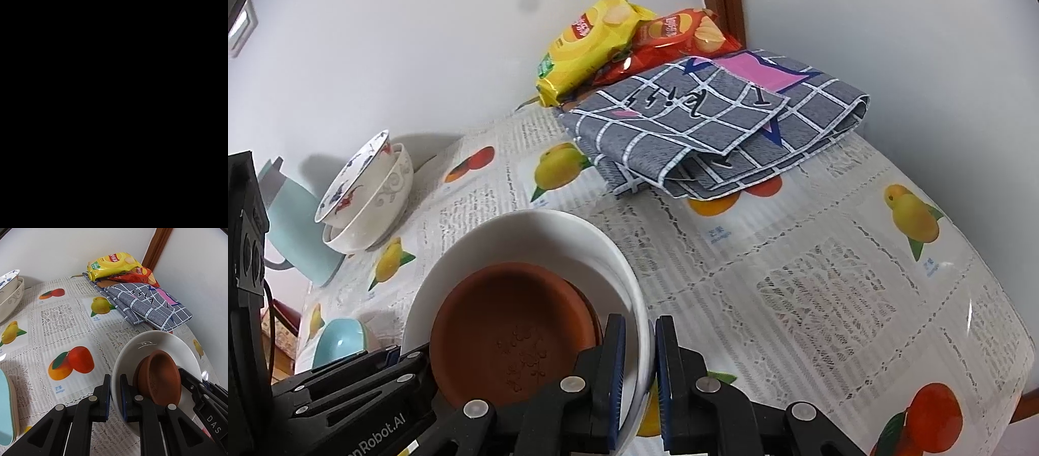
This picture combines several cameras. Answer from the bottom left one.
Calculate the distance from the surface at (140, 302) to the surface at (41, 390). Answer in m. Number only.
0.267

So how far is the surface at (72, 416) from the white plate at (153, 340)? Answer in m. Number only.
0.118

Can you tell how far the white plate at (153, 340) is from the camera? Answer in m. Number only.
0.128

